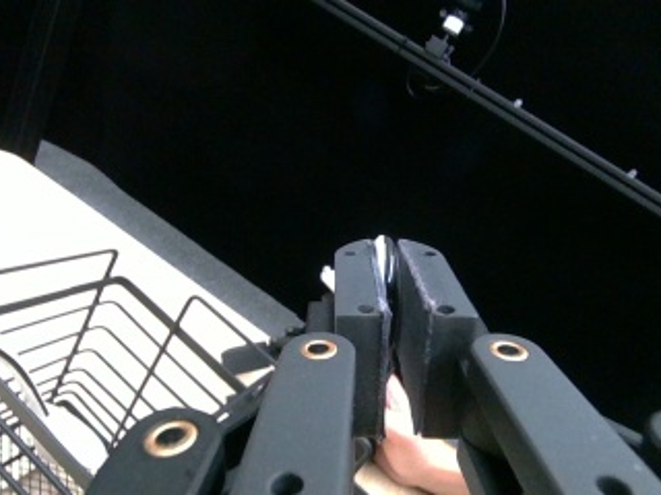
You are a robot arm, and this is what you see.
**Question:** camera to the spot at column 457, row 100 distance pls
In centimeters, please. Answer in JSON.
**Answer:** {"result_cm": 110.2}

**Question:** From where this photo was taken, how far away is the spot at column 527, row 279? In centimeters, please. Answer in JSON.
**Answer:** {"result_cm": 115.9}

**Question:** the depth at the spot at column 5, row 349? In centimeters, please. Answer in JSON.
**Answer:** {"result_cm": 17.1}

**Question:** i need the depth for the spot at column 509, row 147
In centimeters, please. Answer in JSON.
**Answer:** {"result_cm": 108.7}

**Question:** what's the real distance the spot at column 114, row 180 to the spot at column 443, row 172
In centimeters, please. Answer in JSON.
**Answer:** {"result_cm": 108.8}

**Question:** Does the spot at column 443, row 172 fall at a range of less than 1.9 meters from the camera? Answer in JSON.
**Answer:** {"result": true}

